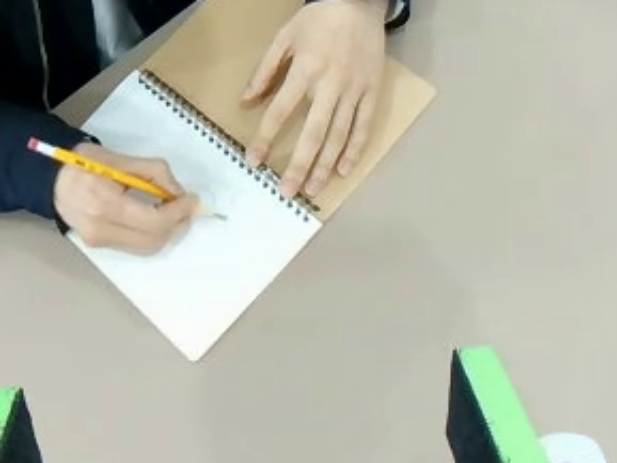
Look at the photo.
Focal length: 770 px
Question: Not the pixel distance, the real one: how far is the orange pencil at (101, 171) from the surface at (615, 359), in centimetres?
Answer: Around 39.0cm, point to point.

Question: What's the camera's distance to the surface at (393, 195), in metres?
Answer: About 0.575m.

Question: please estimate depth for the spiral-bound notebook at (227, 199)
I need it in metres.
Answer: 0.586m from the camera.

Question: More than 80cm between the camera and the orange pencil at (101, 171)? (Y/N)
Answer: N

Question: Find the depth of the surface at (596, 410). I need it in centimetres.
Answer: I'd say 51.9cm.

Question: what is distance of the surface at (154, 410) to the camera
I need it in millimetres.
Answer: The depth is 548mm.

